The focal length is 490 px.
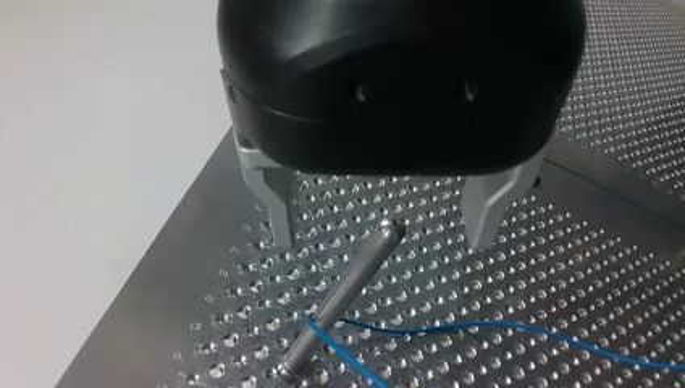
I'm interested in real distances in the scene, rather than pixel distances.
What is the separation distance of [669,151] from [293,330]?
22.86 inches

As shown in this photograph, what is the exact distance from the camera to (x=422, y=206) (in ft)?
1.40

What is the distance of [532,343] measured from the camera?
38.2 centimetres

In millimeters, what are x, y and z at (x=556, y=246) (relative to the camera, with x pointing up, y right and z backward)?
(-35, 193, -457)

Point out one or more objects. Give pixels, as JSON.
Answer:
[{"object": "cable", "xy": [500, 324]}]

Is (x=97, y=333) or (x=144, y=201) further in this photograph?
(x=144, y=201)

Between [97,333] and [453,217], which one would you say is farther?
[453,217]

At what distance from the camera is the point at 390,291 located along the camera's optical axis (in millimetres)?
363

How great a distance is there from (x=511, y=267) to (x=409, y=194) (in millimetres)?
107

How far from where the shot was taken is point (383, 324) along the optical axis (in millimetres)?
346

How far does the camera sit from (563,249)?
459mm

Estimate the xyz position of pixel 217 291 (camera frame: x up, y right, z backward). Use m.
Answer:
(-0.053, -0.084, -0.316)

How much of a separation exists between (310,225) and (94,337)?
0.525ft

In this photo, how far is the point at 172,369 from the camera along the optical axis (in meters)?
0.28

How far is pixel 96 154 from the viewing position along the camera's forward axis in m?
0.35

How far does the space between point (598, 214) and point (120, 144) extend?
17.86 inches

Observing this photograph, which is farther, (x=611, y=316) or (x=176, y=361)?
(x=611, y=316)

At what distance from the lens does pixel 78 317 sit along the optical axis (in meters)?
0.28
